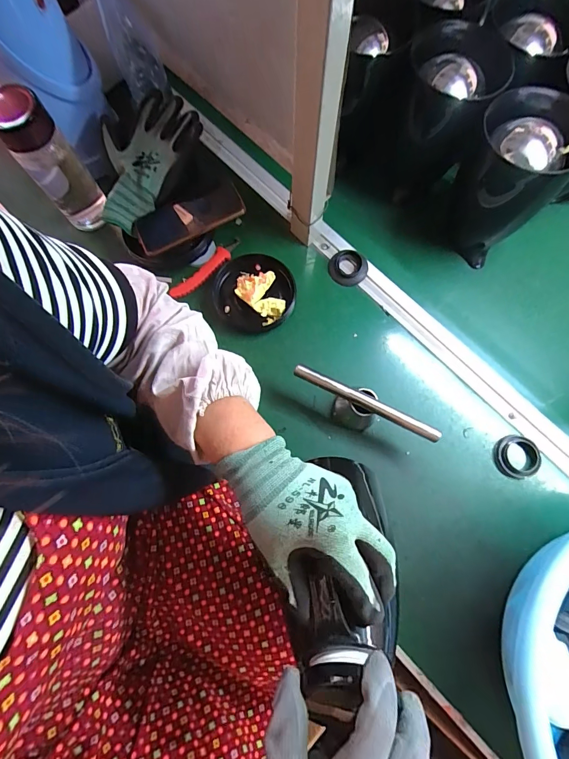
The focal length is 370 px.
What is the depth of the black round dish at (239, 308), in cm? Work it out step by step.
Endpoints: (211, 294), (296, 294)
True size: about 12.3 cm
Size in the image = 296 - 211 = 85 px
Distance = focal length * true size / size in the image = 370 * 12.3 / 85 = 53.5 cm
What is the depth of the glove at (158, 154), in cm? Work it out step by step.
Endpoints: (172, 93), (106, 223)
True size: about 20.2 cm
Size in the image = sqrt((172 - 106)^2 + (223 - 93)^2) = 146 px
Distance = focal length * true size / size in the image = 370 * 20.2 / 146 = 51.2 cm
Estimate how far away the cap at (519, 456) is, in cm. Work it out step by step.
Endpoints: (492, 457), (541, 457)
True size: about 6.6 cm
Size in the image = 541 - 492 = 49 px
Distance = focal length * true size / size in the image = 370 * 6.6 / 49 = 49.8 cm
